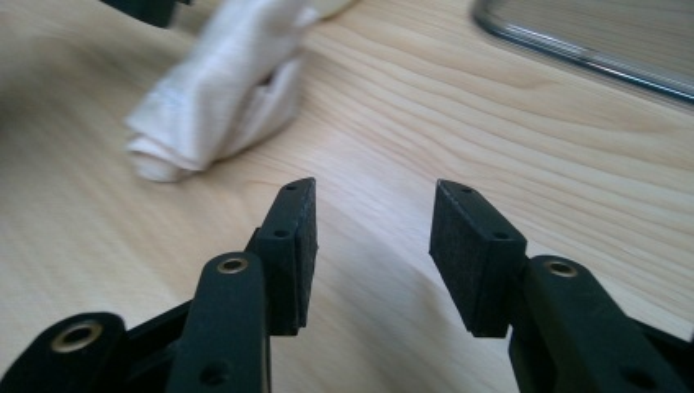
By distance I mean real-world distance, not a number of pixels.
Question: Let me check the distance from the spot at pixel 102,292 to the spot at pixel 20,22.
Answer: approx 23.2 centimeters

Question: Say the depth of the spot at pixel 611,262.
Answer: The camera is 11.6 centimeters from the spot at pixel 611,262.

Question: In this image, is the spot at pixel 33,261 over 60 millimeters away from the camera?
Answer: Yes

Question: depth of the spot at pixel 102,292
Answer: 12.5 centimeters from the camera.

